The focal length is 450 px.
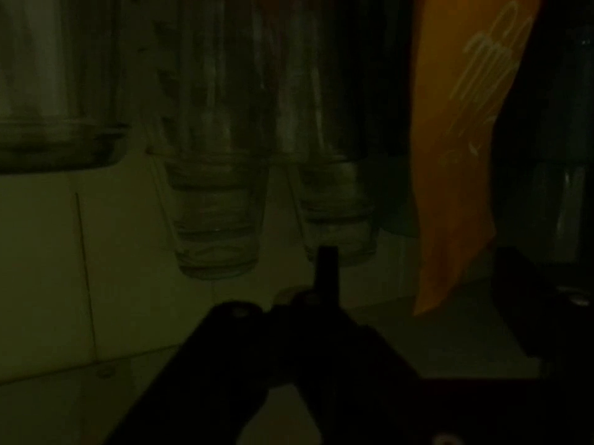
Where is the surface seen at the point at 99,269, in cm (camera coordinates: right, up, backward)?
(-12.9, -3.1, -31.1)

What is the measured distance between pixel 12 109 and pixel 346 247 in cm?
21.7

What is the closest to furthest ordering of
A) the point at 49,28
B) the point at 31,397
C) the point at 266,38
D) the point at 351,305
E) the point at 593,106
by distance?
the point at 49,28
the point at 266,38
the point at 593,106
the point at 31,397
the point at 351,305

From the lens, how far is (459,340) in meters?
0.340

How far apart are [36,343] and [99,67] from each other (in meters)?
0.221

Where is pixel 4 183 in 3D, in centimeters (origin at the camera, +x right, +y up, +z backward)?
(-17.3, 2.3, -28.5)

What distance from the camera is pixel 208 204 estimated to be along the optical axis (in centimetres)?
27.9

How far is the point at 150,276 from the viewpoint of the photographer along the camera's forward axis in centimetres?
32.3

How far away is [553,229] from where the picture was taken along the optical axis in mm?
278

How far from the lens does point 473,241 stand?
215 millimetres

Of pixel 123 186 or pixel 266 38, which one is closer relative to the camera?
pixel 266 38

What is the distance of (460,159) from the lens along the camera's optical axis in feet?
0.650

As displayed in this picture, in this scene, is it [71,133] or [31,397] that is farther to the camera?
[31,397]

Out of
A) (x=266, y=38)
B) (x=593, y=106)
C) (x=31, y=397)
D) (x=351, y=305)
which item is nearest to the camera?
(x=266, y=38)

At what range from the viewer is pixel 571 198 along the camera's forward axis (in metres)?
0.270

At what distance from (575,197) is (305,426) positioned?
0.213 m

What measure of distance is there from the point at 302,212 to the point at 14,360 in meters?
0.207

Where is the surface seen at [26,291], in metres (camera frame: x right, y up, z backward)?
(-0.169, -0.043, -0.299)

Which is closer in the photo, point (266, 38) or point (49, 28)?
point (49, 28)

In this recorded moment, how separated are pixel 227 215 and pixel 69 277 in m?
0.113

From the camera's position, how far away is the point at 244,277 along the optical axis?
34.9cm

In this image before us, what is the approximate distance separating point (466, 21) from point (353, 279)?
0.269 meters

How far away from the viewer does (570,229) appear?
272 millimetres
